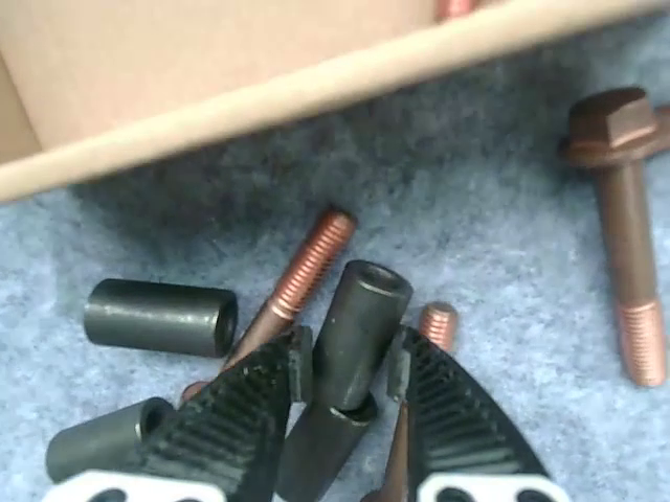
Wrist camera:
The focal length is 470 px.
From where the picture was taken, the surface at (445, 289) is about 124 millimeters away.
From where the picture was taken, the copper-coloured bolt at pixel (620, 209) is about 101 millimeters away.
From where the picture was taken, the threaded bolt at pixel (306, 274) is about 118 millimeters away.
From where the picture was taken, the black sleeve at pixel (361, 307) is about 112 millimeters away.
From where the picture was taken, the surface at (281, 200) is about 120 millimeters away.
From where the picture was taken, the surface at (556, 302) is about 122 millimeters away.
